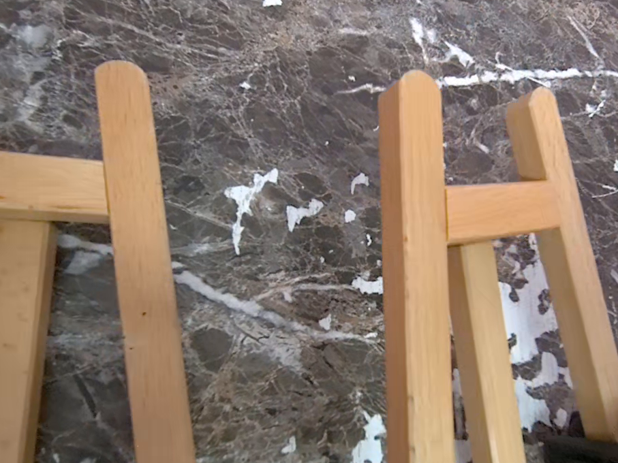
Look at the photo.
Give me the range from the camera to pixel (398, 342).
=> 13.5 cm
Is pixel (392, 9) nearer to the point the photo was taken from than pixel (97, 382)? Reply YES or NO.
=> NO
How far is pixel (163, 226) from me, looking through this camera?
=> 17.3 cm
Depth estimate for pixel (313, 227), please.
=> 22.1 cm
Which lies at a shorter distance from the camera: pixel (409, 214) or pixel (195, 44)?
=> pixel (409, 214)
